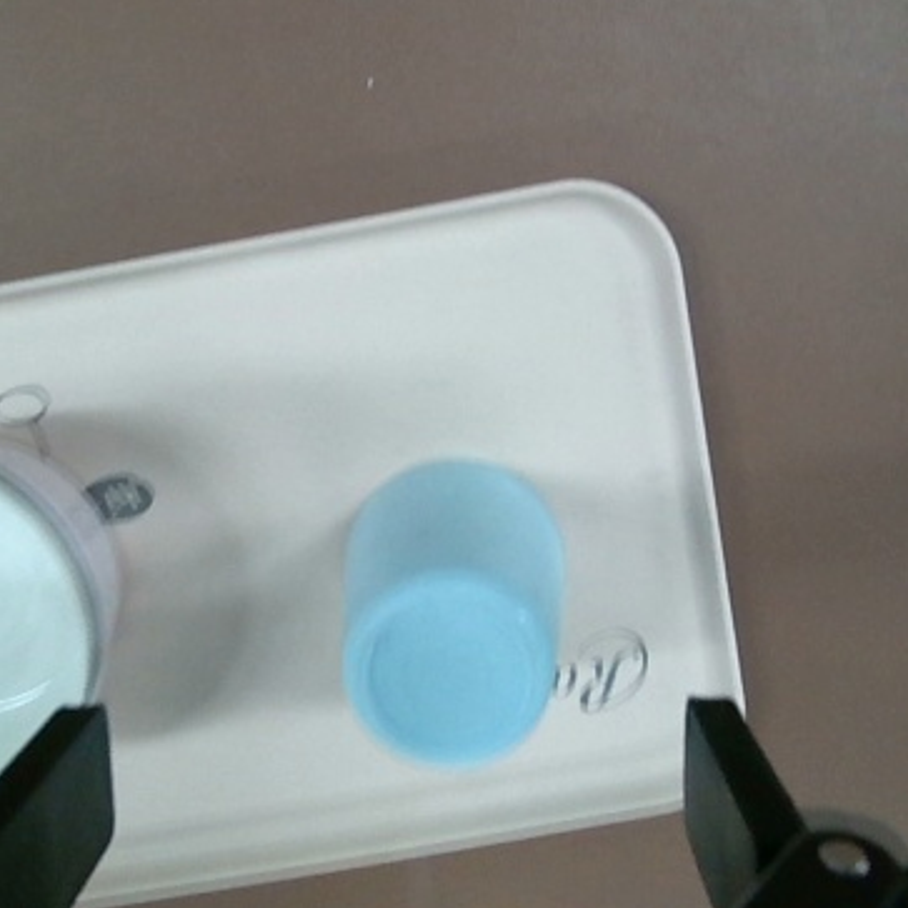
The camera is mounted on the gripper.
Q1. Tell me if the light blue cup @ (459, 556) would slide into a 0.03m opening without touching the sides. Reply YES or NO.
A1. NO

